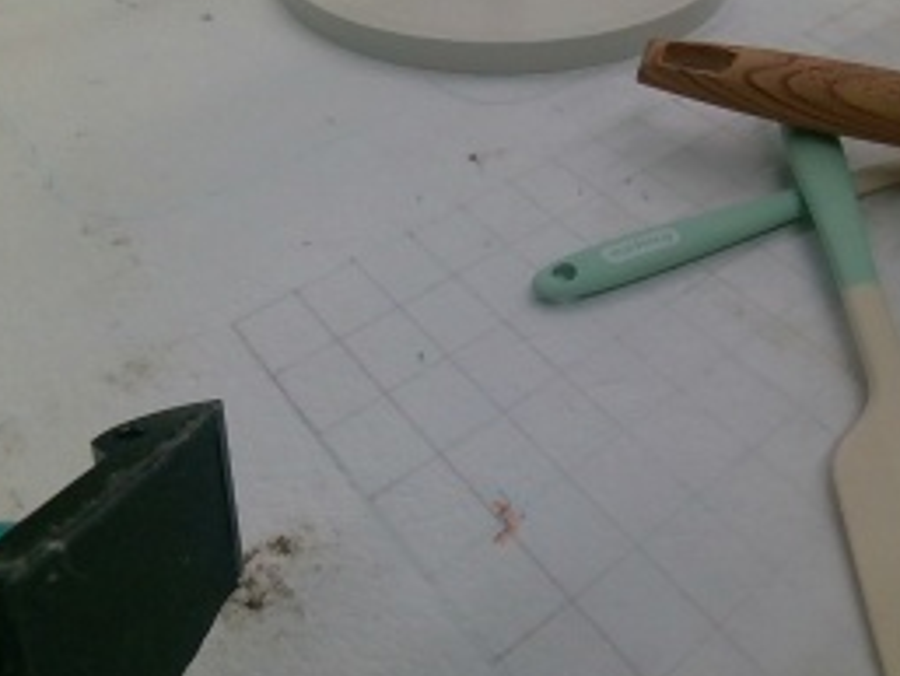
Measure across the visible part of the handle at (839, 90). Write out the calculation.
True span: about 1.9 cm
Edges: (832, 130), (844, 65)
Span in the image = sqrt((844 - 832)^2 + (130 - 65)^2) = 66 px
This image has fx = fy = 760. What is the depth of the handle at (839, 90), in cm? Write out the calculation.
Depth = focal length * true span / span in the image = 760 * 1.9 / 66 = 21.9 cm
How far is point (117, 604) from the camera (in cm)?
6.8
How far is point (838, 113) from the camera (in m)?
0.227
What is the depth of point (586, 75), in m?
0.289
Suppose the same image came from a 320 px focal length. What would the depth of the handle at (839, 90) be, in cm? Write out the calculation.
Depth = focal length * true span / span in the image = 320 * 1.9 / 66 = 9.2 cm
